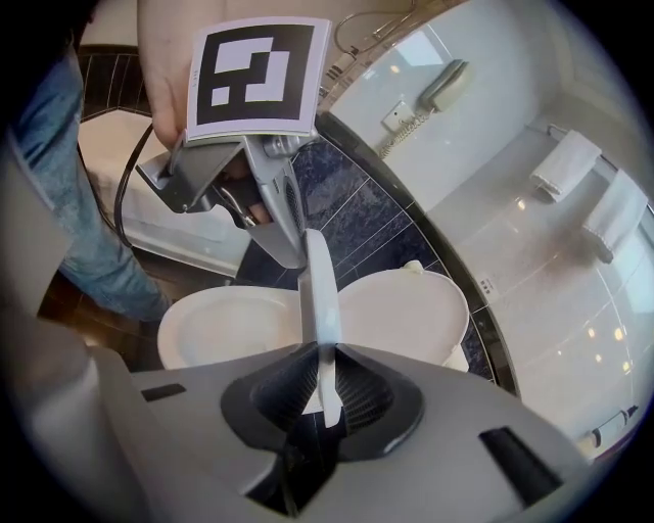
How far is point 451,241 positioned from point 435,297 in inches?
12.04

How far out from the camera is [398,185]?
503 millimetres

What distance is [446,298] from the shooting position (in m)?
0.336

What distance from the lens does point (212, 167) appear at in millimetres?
63

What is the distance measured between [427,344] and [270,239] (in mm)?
420

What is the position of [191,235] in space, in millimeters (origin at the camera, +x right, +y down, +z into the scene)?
(-633, -146, 571)

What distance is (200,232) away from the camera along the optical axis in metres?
0.572

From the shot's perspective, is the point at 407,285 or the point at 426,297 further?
the point at 407,285

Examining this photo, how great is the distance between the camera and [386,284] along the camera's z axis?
455mm

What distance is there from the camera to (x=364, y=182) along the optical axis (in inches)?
19.09

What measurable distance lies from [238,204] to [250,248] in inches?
25.02

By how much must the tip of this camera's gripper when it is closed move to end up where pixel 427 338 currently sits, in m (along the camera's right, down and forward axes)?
(0.258, 0.129, 0.224)

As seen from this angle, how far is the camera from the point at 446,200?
0.549 m

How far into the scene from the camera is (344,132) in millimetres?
348

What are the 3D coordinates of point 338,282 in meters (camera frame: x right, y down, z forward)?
(0.069, 0.103, 1.001)

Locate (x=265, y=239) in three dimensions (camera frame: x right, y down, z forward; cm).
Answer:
(-5.2, -2.3, 12.2)

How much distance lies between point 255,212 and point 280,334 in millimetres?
542

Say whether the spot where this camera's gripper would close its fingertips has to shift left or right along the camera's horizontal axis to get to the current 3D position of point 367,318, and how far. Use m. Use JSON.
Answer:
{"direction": "right", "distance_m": 0.128}

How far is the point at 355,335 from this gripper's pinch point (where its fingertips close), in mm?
396

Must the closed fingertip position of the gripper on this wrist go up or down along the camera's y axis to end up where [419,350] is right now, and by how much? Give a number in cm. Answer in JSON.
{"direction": "down", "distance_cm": 16.0}

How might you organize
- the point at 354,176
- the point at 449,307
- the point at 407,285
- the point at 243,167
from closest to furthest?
the point at 243,167 < the point at 449,307 < the point at 407,285 < the point at 354,176

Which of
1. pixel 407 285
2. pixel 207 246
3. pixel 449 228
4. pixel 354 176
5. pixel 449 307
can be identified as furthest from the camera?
pixel 207 246

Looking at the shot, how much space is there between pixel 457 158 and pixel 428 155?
0.467ft

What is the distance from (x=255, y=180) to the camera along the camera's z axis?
0.260 ft

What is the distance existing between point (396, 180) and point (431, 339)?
521 millimetres

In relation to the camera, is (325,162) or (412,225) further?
(412,225)

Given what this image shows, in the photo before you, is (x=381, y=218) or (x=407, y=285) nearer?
(x=407, y=285)
